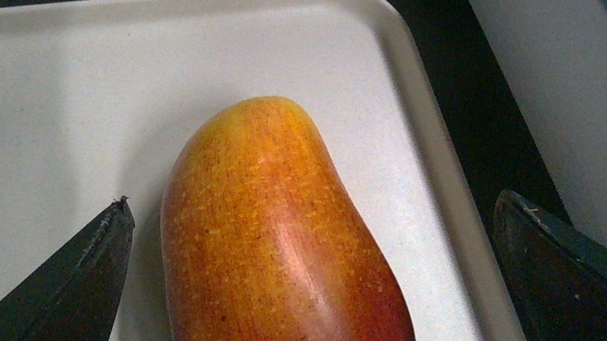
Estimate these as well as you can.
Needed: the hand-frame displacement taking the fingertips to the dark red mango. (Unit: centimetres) 0.6 to the left, 0.6 down, 0.4 back
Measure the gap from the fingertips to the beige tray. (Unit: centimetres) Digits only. 12.6
